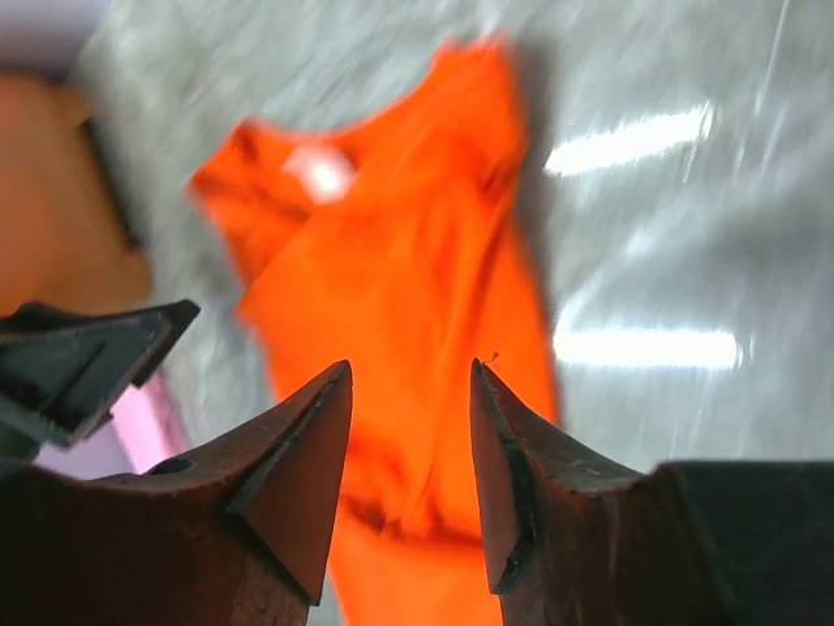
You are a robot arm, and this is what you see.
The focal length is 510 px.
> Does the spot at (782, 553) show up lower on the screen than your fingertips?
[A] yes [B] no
[A] yes
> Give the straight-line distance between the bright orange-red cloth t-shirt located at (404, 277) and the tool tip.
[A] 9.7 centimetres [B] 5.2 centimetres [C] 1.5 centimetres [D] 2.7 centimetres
[A] 9.7 centimetres
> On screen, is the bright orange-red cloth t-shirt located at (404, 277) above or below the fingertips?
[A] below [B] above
[B] above
